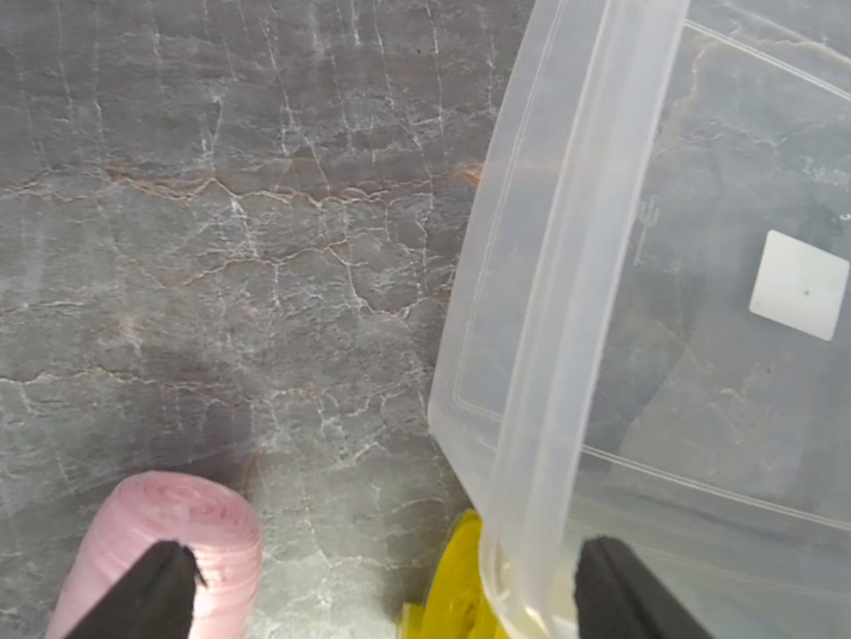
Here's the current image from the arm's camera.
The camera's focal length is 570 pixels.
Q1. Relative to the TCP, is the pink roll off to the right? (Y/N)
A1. N

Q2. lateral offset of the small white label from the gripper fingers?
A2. 166 mm right, approximately.

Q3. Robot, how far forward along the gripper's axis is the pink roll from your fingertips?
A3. About 38 mm along the axis.

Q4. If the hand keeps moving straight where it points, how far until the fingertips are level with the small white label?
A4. 127 mm or so.

